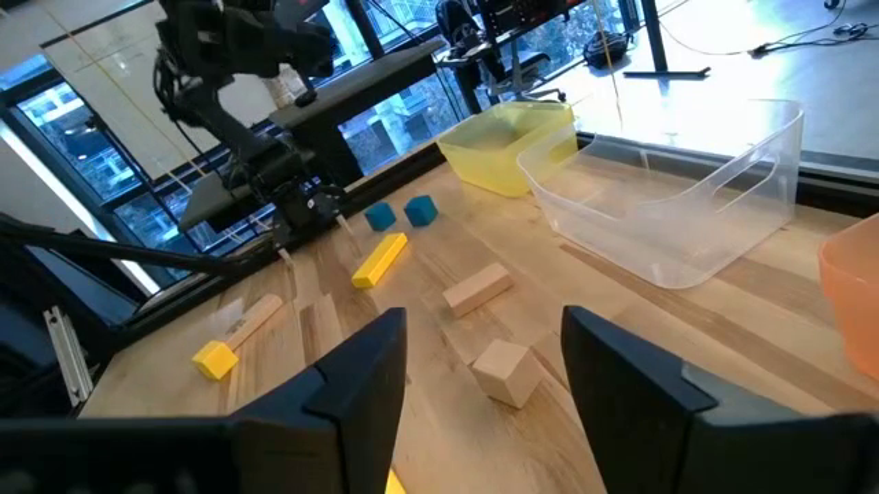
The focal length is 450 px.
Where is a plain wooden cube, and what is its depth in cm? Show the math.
Location: (504, 365)
Edge pixels: (485, 352), (531, 392)
Size in the image = √((531 − 485)² + (392 − 352)²) = 61 px
Real size ≈ 4.0 cm
Depth = focal length × real size / size in the image = 450 × 4.0 / 61 = 29.5 cm
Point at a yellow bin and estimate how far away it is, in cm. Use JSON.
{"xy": [496, 135], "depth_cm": 73.4}
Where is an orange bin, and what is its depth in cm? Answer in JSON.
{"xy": [849, 249], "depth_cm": 21.1}
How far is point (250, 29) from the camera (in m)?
0.46
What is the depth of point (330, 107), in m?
1.09
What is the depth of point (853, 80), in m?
1.87
